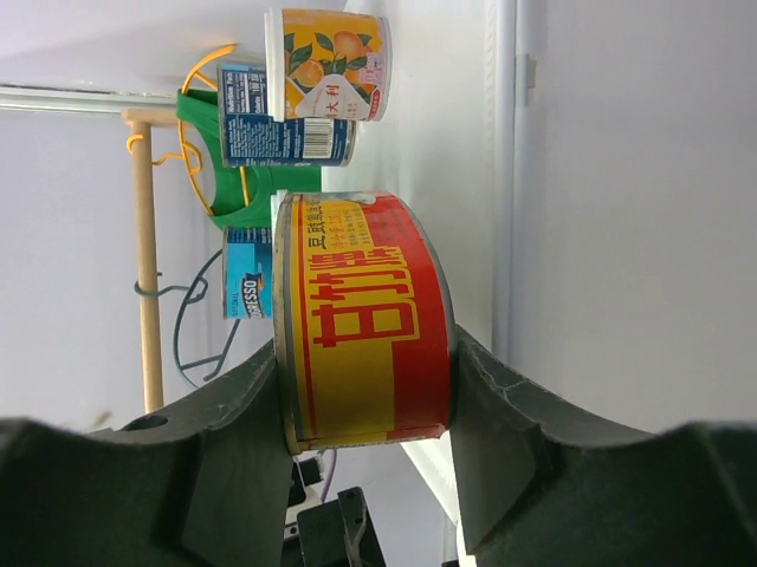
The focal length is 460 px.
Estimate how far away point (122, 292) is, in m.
0.819
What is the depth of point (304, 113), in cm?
29.3
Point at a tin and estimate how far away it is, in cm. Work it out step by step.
Position in the image: (363, 324)
Opposite edges: (274, 325), (450, 306)
Apparent size = √((450 − 274)² + (325 − 306)²) = 177 px
Real size ≈ 4.3 cm
Depth = focal length × real size ÷ apparent size = 460 × 4.3 ÷ 177 = 11.2 cm
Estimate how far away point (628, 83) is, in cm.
14.0
